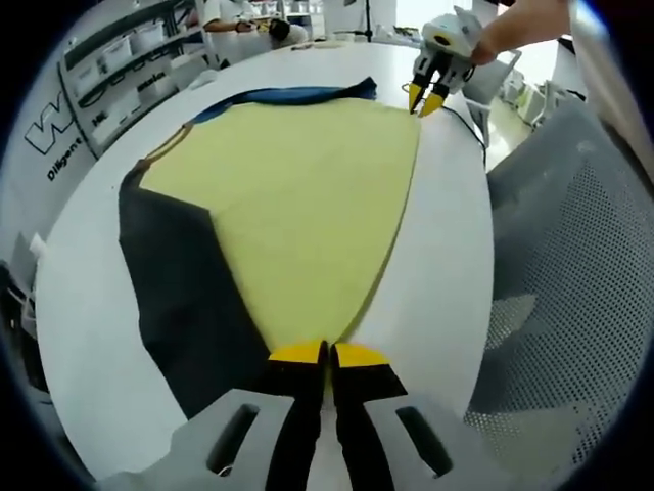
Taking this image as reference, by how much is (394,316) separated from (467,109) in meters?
0.447

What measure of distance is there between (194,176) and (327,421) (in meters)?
0.276

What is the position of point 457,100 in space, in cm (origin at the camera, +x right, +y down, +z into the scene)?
(28.3, -32.4, 34.6)

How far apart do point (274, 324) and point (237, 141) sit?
248 mm

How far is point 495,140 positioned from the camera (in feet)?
5.636

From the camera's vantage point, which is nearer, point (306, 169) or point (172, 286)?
point (172, 286)

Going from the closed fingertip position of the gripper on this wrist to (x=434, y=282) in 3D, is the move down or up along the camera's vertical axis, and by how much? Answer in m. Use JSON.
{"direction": "up", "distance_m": 0.023}

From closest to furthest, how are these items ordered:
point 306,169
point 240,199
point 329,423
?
point 329,423 < point 240,199 < point 306,169

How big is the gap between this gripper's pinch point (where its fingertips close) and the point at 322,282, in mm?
34

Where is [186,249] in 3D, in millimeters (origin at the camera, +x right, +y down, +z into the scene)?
(-120, 3, 152)

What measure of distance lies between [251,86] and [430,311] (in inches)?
24.27

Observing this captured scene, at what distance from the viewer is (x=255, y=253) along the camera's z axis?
0.519ft

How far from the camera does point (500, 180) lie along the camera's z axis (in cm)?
19.2

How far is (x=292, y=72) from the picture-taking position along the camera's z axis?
0.482 meters

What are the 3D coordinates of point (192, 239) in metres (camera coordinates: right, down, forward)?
(-0.116, -0.005, 0.156)

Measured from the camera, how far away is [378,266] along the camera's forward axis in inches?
5.97

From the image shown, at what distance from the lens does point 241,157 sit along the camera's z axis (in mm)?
229

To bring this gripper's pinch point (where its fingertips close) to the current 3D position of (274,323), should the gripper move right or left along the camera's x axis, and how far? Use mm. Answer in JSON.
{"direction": "left", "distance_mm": 34}

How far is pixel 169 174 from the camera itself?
226 mm

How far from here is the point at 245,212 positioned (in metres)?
0.180

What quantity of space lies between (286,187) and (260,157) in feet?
0.228

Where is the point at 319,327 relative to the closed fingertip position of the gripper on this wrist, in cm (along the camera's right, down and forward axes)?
(-0.5, 0.2, 0.6)

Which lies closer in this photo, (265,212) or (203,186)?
(265,212)

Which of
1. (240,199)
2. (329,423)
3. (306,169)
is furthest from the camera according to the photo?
(306,169)

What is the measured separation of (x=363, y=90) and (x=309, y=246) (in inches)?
12.61

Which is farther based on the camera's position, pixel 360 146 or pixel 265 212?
pixel 360 146

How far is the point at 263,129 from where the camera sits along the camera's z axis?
0.268 m
